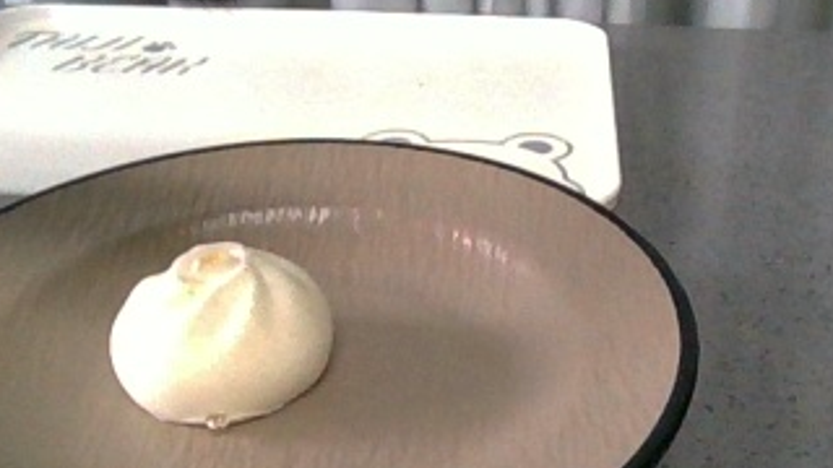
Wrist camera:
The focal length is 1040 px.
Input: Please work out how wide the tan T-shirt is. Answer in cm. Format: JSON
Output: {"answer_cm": null}
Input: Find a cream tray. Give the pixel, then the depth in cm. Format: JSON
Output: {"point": [206, 87], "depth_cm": 57.3}
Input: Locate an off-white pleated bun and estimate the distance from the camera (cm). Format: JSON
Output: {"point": [217, 336], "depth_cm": 26.4}
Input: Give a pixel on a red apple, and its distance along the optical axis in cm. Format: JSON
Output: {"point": null, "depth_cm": null}
